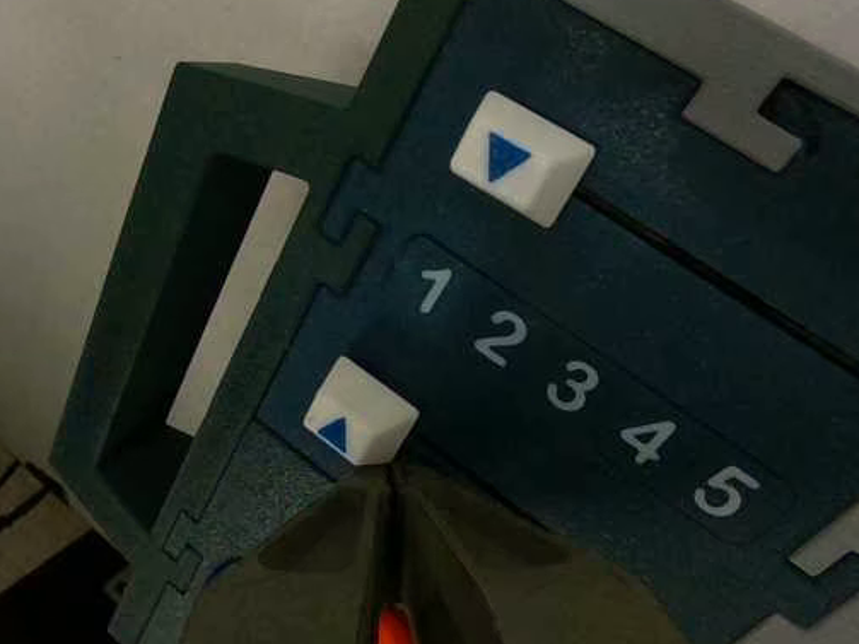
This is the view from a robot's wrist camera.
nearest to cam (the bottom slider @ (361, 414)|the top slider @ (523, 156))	top slider
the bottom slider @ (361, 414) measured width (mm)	19
